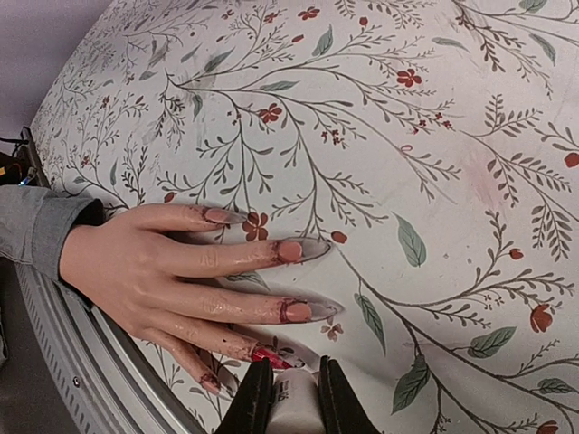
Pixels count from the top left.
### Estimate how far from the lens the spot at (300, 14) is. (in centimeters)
20.7 centimeters

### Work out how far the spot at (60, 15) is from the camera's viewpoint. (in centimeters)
43.7 centimeters

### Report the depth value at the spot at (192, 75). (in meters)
0.238 meters

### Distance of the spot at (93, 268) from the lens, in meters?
0.176 meters

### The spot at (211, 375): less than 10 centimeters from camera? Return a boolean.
False

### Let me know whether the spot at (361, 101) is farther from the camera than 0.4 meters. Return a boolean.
False

